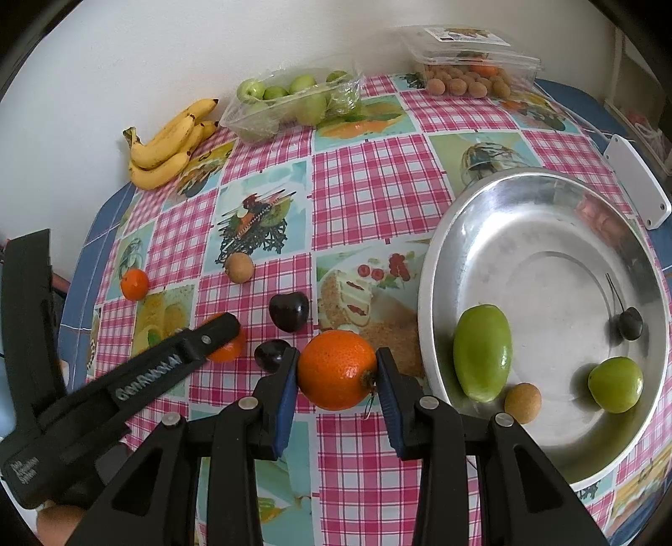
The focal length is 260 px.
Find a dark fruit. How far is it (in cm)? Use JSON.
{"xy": [288, 310], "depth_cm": 16.7}
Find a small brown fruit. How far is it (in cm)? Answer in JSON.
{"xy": [523, 399], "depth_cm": 10.8}
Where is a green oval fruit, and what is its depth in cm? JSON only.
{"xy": [481, 344], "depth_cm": 12.0}
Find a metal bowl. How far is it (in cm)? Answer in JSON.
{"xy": [528, 241], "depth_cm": 15.4}
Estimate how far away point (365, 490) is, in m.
0.128
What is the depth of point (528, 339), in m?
0.135
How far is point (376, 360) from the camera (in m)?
0.105
